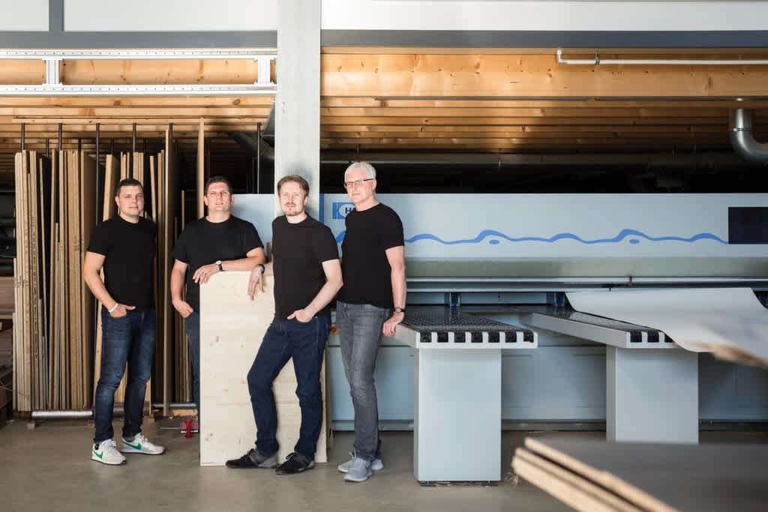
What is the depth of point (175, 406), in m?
5.051
